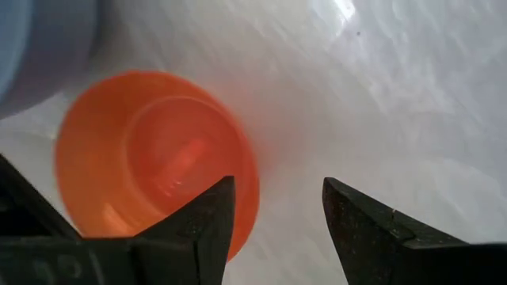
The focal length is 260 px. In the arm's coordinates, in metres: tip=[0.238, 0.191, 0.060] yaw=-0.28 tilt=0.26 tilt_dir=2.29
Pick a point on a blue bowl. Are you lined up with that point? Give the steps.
Blue bowl: pixel (48, 27)
Going straight down, the gripper lands at: (291, 153)
Gap right in the picture ≈ -0.103 m
Gap up in the picture ≈ 0.067 m
Picture right, in the arm's axes = (cos(yaw), sin(yaw)) = (cos(-0.28), sin(-0.28)) = (0.961, -0.276)
Picture up, in the arm's axes = (-sin(yaw), cos(yaw)) = (0.276, 0.961)
Move = gap right * picture right + gap up * picture up = -0.103 * (0.961, -0.276) + 0.067 * (0.276, 0.961) = (-0.080, 0.093) m
Target = tip + move = (0.238, 0.191) + (-0.080, 0.093) = (0.158, 0.284) m
Distance to move = sqrt((-0.080)^2 + 0.093^2) = 0.123 m
Lined up (within 0.02 m)? 0.123 >= 0.02, so no
